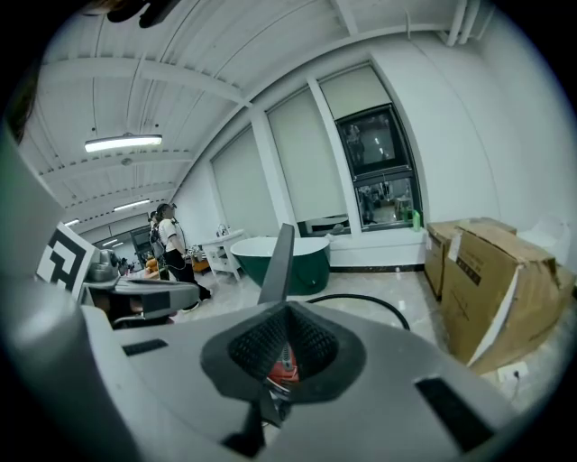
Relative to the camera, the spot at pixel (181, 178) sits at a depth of 3095mm.
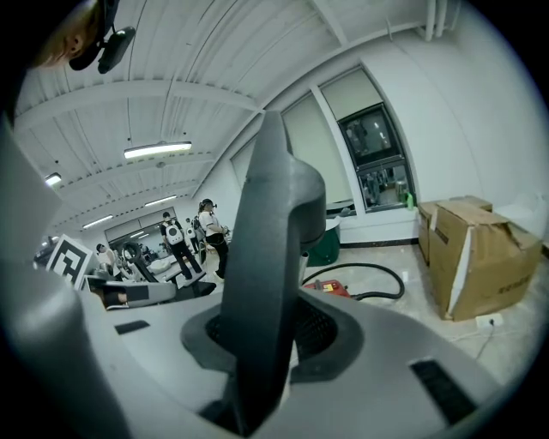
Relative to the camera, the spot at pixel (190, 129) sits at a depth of 1843mm.
